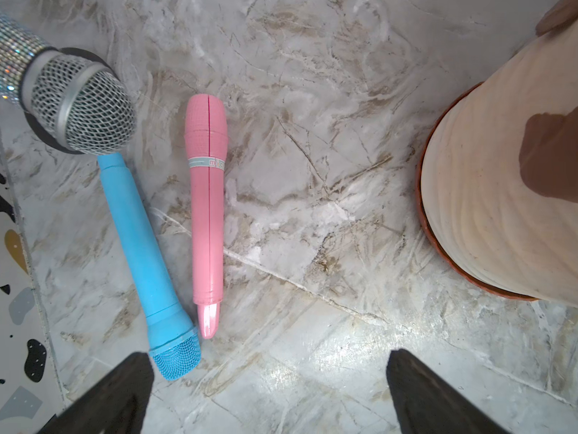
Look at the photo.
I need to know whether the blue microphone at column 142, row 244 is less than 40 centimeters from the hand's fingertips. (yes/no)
Yes.

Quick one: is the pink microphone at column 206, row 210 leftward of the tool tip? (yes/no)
Yes.

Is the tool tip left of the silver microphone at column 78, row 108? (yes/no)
No.

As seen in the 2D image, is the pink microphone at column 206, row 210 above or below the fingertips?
Above.

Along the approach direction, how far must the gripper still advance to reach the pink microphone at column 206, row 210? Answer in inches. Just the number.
6.5

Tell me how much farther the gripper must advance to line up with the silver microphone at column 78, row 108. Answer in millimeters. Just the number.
82

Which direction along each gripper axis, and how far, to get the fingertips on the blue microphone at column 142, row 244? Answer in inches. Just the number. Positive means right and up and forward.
-5.2, -1.6, 6.1

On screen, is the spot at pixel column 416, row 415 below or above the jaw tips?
Below.

